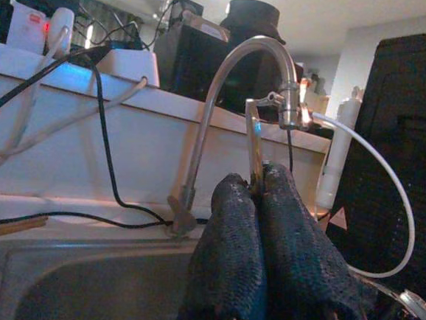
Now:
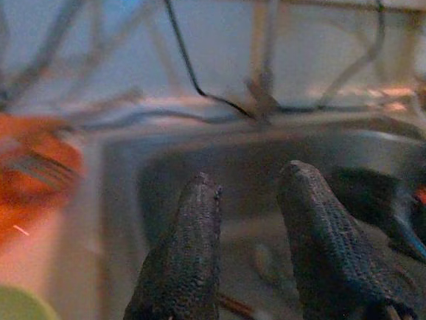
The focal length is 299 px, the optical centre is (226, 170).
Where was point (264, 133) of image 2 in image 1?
[179, 247]
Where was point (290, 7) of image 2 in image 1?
[218, 134]
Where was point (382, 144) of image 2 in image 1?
hidden
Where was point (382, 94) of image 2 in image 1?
hidden
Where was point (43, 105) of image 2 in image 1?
out of view
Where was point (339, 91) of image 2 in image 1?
hidden
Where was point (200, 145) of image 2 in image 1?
[109, 256]
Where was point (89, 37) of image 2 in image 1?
[11, 131]
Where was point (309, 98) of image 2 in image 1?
hidden
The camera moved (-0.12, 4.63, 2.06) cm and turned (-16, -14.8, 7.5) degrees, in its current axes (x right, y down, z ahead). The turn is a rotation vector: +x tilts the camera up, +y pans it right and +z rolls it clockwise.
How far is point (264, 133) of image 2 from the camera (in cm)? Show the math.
In image 1: (179, 247)
Lens distortion: small
Without the rotation = (179, 247) rotated by (16, 14.8, -7.5) degrees = (262, 162)
Disparity in y = 162 - 133 = 29 px
Pixels from centre = 162 - 170 = -8 px
Depth = (focal length * move down - pixels from centre * move ahead) / disparity = (299 * 4.63 - (-8) * 2.06) / 29 = (1384.37 - (-16.48)) / 29 = 1400.85 / 29 = 48.3 cm
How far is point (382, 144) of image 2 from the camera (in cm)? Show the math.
In image 1: hidden, so can't triangulate
Depth: about 52.0 cm
